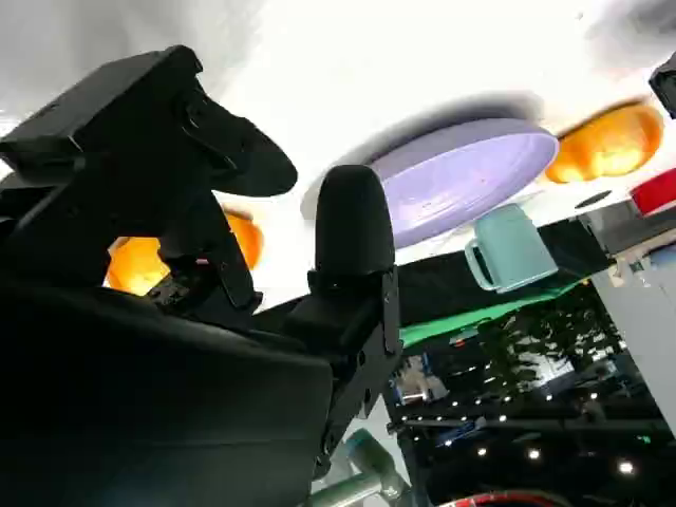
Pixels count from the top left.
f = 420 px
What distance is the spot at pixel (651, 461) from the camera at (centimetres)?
345.6 centimetres or so.
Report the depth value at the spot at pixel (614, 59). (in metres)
0.257 metres.
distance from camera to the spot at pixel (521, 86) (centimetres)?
The depth is 24.9 centimetres.
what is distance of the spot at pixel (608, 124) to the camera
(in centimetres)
Its depth is about 32.8 centimetres.
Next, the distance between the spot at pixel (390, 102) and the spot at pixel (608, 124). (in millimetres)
About 220 millimetres.
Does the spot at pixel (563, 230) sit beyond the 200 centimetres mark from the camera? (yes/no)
no
